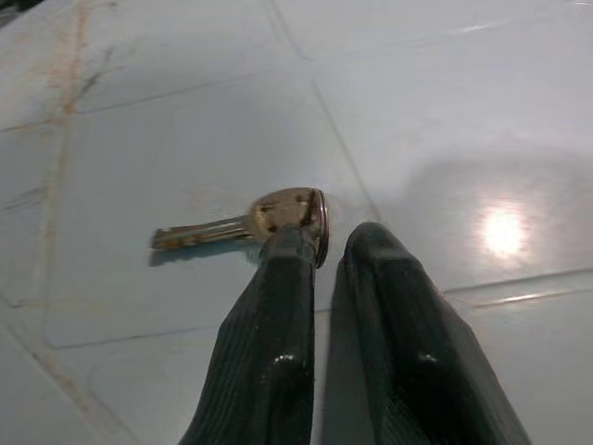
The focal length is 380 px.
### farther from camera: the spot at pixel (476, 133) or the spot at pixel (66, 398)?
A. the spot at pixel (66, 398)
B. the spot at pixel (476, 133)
B

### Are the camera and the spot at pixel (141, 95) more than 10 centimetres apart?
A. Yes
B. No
A

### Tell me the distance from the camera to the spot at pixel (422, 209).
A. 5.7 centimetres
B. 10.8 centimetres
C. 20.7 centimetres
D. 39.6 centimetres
B

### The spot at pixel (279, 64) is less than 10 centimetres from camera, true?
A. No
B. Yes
A

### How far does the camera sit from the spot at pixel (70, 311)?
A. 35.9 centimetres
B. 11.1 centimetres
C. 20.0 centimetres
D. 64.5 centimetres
B

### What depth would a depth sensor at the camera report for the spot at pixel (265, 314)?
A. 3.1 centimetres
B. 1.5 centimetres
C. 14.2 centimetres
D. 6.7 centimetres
D

